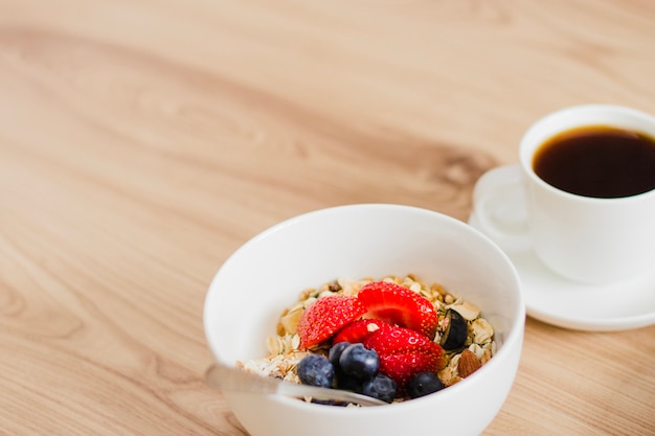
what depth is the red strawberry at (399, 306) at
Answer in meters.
0.586
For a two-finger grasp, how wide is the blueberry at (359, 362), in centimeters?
1.6
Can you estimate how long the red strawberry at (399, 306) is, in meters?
0.038
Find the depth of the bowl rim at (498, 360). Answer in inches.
20.7
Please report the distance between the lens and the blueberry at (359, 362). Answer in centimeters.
54.5
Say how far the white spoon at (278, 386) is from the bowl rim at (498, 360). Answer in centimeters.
8.9
